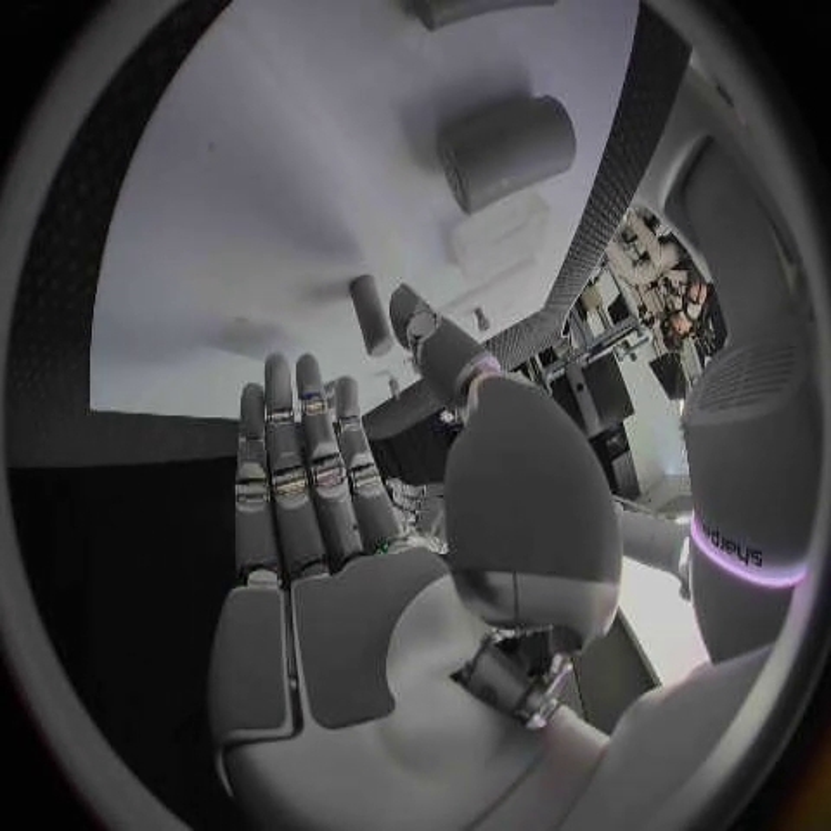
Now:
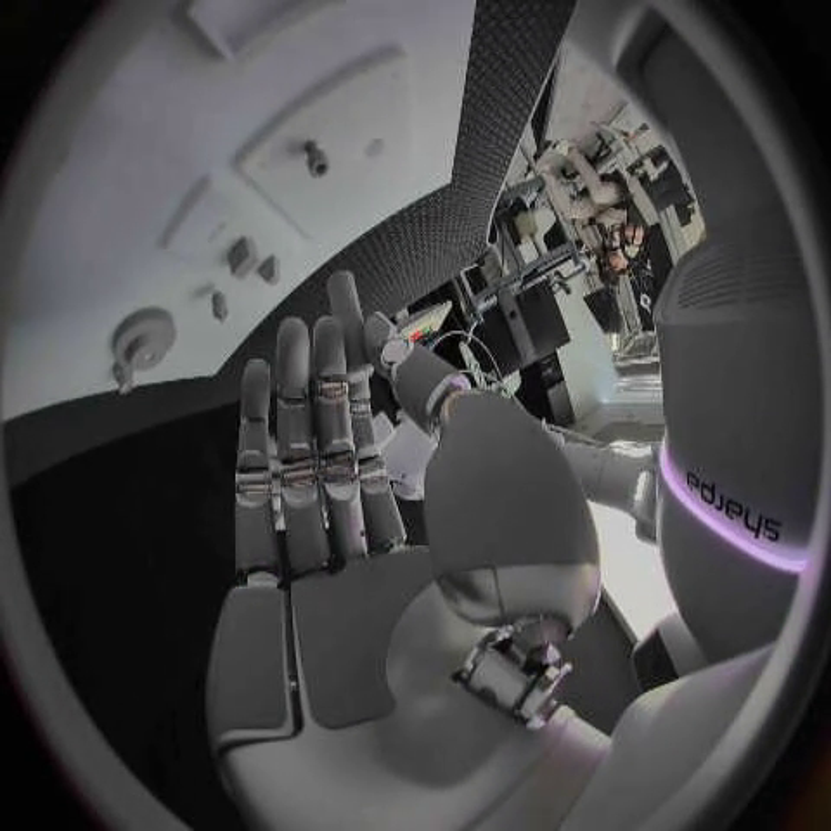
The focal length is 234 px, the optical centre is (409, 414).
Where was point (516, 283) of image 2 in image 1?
[584, 355]
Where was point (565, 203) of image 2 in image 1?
[628, 267]
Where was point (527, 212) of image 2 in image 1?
[591, 286]
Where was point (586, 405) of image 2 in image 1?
[651, 477]
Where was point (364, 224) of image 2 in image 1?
[484, 335]
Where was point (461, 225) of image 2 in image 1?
[544, 326]
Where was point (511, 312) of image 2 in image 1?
[578, 384]
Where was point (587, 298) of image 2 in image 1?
[653, 364]
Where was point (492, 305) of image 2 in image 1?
[560, 375]
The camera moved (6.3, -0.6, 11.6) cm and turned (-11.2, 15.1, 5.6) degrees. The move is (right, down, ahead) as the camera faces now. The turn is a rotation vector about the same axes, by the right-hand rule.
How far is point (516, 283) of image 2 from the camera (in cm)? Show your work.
Same point in image 1: (584, 355)
Lens distortion: too large to triangulate
Depth by eye ≈ 109.2 cm
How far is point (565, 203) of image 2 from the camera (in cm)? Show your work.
Same point in image 1: (628, 267)
Lens distortion: too large to triangulate
Depth by eye ≈ 162.5 cm
